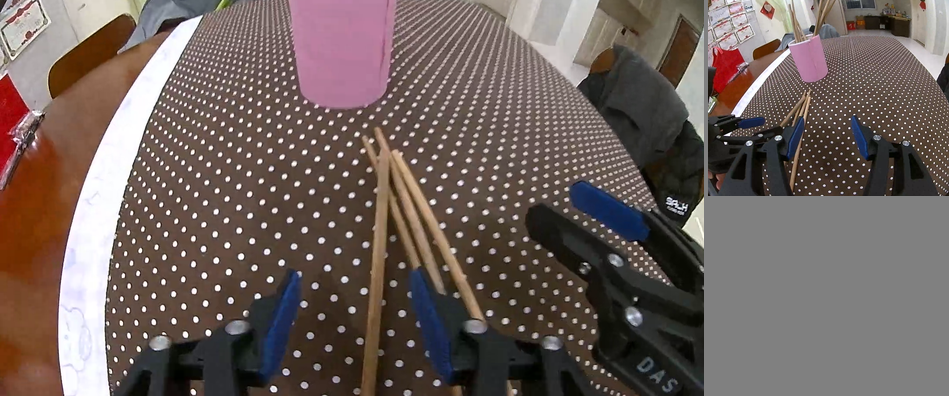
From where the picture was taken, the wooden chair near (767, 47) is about 810 millimetres away.
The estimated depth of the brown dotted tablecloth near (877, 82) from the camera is 227 millimetres.
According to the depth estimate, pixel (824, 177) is 117 millimetres from the camera.
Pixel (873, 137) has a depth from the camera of 77 millimetres.
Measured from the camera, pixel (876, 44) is 388 millimetres away.
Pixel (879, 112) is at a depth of 173 millimetres.
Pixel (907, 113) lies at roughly 155 millimetres from the camera.
